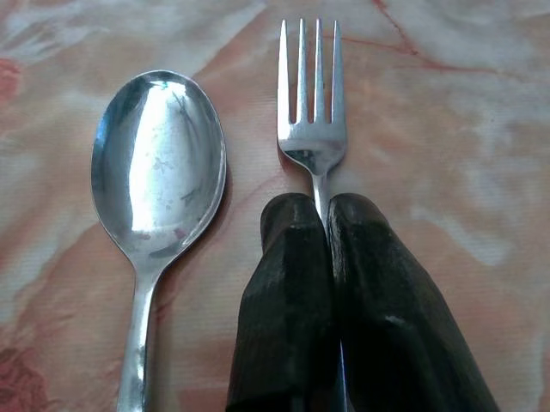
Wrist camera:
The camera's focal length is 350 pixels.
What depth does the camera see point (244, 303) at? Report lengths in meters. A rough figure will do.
0.07 m
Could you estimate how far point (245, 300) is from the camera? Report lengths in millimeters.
69 mm
